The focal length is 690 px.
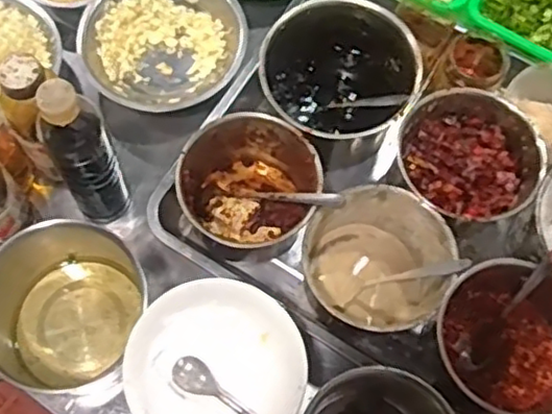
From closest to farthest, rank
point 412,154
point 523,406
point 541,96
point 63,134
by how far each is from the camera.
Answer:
point 63,134
point 523,406
point 412,154
point 541,96

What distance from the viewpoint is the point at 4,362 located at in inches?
26.16

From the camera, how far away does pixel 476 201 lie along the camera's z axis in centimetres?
72.2

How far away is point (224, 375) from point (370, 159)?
1.012 feet

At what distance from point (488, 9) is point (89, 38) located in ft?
1.476

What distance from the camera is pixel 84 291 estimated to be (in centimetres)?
71.1

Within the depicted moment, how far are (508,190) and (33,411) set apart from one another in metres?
1.143

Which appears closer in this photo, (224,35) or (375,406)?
(375,406)

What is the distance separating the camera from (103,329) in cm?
69.9

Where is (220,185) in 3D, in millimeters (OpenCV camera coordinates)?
(-61, -24, 755)

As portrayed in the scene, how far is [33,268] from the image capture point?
0.707m

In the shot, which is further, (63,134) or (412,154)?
(412,154)

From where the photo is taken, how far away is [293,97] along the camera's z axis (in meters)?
0.771

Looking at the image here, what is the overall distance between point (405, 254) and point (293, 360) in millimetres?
194

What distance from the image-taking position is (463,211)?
70.8cm

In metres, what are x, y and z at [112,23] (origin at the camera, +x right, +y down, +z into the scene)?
(-0.194, -0.218, 0.803)

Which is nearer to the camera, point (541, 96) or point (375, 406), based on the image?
point (375, 406)

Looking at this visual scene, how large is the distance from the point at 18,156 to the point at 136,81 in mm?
164

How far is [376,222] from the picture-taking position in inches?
28.19

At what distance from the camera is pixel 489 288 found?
2.283ft

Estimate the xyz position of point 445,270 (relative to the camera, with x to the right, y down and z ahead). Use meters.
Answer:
(0.153, 0.058, 0.648)

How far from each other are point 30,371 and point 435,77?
0.520 meters

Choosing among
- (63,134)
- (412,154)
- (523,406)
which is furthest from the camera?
(412,154)
